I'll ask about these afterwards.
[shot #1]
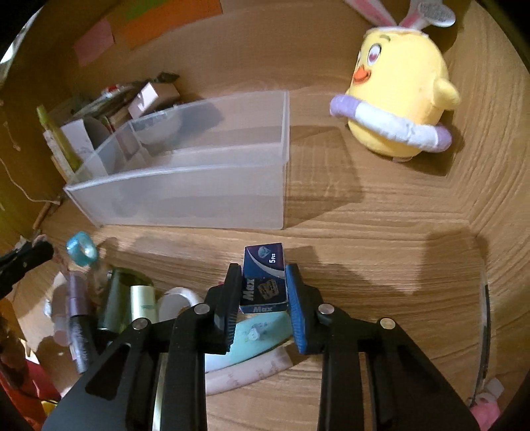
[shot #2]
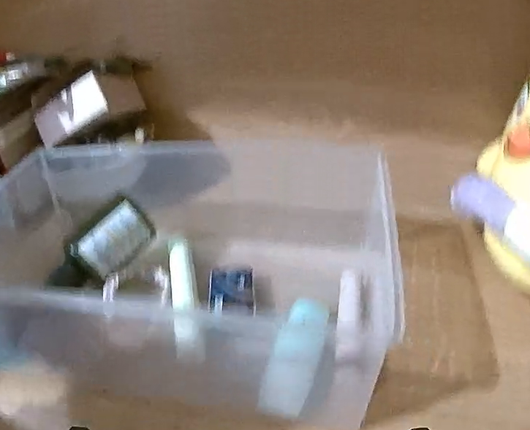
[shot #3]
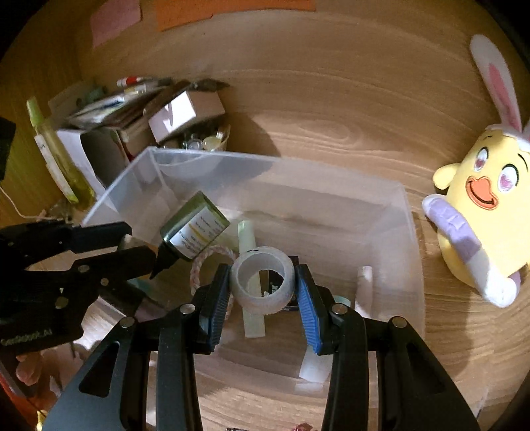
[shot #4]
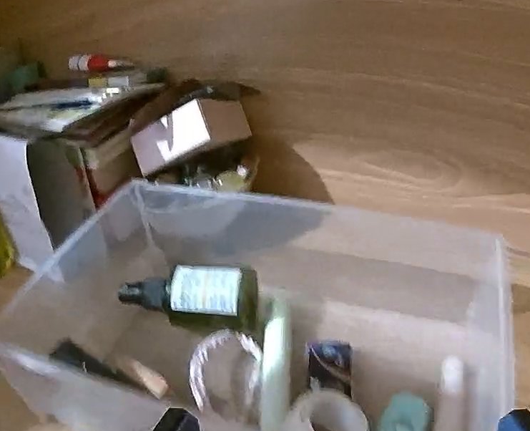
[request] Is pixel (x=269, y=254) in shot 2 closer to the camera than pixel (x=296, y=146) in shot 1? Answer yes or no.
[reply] No.
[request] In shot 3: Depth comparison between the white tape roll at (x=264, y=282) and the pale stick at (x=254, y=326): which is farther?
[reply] The white tape roll.
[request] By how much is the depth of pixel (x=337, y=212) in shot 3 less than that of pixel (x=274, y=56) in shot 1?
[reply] 6.5 cm.
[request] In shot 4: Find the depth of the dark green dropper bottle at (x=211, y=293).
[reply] Roughly 25.8 cm.
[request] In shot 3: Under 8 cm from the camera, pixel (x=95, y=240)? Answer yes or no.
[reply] No.
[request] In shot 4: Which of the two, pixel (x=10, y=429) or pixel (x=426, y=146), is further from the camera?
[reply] Pixel (x=426, y=146).
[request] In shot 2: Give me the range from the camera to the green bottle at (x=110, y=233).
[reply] Roughly 27.2 cm.
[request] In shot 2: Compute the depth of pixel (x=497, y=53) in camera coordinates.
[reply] Roughly 31.6 cm.
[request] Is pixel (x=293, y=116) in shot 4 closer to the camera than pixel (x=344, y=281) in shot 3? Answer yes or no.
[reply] No.
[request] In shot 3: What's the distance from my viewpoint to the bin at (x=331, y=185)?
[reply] Roughly 16.5 cm.
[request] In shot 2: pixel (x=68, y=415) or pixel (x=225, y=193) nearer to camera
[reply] Pixel (x=68, y=415).
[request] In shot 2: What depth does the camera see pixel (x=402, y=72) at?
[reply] Roughly 34.8 cm.
